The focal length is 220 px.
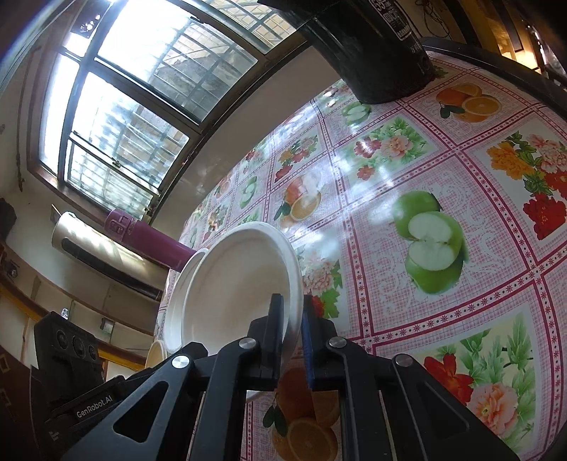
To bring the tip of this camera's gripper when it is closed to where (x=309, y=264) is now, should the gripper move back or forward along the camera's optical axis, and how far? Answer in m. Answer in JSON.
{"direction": "forward", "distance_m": 0.077}

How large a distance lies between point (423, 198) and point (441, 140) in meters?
0.071

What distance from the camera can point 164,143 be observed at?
1.224 meters

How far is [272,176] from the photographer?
1.195 feet

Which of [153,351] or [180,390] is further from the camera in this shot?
[153,351]

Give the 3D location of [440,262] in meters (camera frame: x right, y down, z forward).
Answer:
(0.099, 0.012, 0.119)

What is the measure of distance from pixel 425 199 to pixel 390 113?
15.4cm

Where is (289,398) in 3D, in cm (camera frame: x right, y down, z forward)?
(0.0, 12.6, 14.7)

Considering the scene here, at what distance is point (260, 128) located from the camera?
1.036 m

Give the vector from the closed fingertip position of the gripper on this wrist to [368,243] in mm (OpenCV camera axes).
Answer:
(63, -37, 40)

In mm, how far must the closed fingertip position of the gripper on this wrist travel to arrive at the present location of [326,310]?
51

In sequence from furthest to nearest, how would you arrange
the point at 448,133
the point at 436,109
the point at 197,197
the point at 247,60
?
1. the point at 197,197
2. the point at 247,60
3. the point at 436,109
4. the point at 448,133

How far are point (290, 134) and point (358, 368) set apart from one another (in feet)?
1.436

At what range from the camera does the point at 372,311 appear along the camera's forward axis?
0.140m

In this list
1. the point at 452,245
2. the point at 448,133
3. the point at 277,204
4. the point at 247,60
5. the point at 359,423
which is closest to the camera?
the point at 359,423

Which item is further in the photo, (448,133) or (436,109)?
(436,109)

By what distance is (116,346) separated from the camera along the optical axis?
1395 millimetres

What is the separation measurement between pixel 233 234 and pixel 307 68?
1.029 meters

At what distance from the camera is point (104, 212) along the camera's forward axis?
5.125ft

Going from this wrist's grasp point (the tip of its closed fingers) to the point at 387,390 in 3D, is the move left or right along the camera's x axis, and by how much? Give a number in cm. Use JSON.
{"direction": "right", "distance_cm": 3.5}

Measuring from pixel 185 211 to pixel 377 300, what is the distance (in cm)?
161.6

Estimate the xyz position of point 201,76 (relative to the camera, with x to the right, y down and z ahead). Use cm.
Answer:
(-54.3, -103.4, 96.5)

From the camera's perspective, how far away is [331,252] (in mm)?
193

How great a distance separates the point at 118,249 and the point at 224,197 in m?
1.725

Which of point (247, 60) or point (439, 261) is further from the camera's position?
point (247, 60)

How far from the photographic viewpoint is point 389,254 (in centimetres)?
15.1

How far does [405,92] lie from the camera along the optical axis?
0.209m
